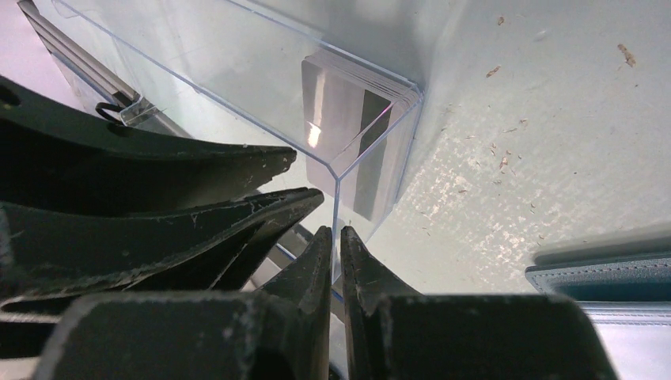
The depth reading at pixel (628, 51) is 9.4 centimetres.
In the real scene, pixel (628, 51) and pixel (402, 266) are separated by 18.5 centimetres, point to point.
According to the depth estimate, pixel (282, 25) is 17.3 centimetres from the camera.
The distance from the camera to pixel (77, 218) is 8.6 centimetres.
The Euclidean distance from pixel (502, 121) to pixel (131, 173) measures 14.0 centimetres.
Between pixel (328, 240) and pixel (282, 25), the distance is 11.7 centimetres.
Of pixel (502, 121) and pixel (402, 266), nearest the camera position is pixel (502, 121).
